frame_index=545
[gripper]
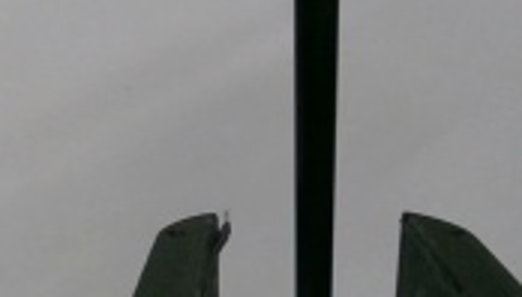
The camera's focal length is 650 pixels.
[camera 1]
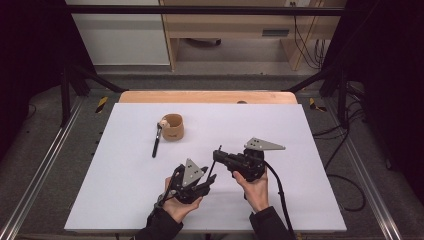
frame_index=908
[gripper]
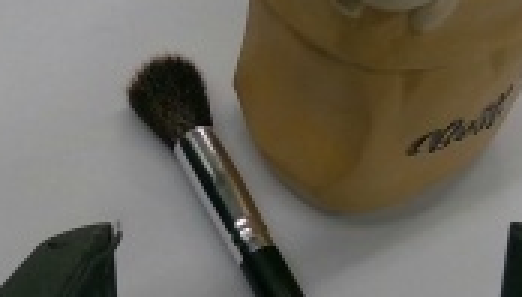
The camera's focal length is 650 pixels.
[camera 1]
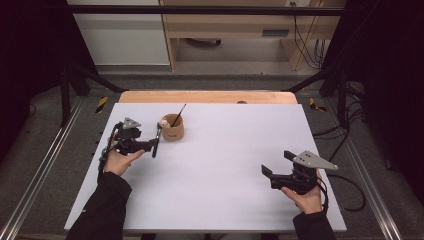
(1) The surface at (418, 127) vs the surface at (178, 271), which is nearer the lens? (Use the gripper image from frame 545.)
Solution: The surface at (178, 271).
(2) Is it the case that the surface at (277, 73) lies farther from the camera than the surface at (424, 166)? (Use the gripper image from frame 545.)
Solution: Yes.
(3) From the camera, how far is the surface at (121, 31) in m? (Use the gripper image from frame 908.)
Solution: 0.243 meters.
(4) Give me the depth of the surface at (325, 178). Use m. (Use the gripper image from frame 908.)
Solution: 0.178 meters.
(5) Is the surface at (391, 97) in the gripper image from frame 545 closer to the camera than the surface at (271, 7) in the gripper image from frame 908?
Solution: No.
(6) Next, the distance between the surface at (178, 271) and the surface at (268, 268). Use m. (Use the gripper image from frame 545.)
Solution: 0.135 meters.
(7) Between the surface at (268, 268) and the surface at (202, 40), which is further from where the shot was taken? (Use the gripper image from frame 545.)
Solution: The surface at (202, 40).
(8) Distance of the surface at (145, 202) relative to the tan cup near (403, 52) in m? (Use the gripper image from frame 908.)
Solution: 0.093 meters.
